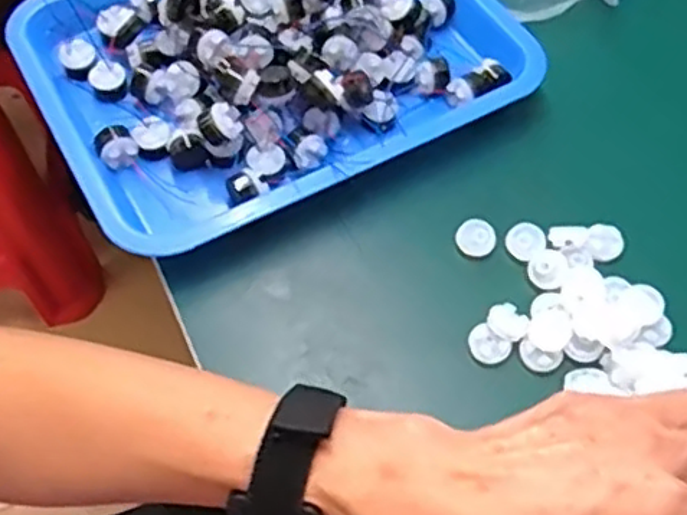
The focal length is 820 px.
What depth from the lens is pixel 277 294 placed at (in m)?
0.439

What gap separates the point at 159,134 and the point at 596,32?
29.7 cm

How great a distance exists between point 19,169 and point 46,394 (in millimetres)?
858

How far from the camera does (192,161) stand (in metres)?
0.475

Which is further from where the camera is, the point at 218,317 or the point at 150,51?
the point at 150,51

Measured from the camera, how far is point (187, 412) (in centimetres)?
30.3

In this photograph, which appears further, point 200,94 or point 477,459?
point 200,94

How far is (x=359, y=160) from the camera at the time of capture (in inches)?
17.87

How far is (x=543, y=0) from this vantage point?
1.851ft

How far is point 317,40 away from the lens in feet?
1.636

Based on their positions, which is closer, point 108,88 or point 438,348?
point 438,348

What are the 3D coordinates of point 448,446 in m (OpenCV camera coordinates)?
(0.039, 0.071, 0.309)

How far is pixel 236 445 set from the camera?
299mm

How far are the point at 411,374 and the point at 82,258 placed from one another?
3.169 feet

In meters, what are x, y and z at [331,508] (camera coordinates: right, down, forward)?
(-0.004, 0.090, 0.296)

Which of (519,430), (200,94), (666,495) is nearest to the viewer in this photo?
(666,495)

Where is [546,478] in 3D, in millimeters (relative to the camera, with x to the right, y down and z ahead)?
(72, 79, 295)

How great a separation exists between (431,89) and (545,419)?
0.254 m

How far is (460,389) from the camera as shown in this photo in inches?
16.55

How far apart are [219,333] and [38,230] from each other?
0.835 m

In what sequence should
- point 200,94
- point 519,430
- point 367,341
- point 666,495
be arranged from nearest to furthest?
point 666,495
point 519,430
point 367,341
point 200,94

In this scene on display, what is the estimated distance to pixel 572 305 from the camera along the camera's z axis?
16.67 inches

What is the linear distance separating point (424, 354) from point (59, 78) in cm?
28.8
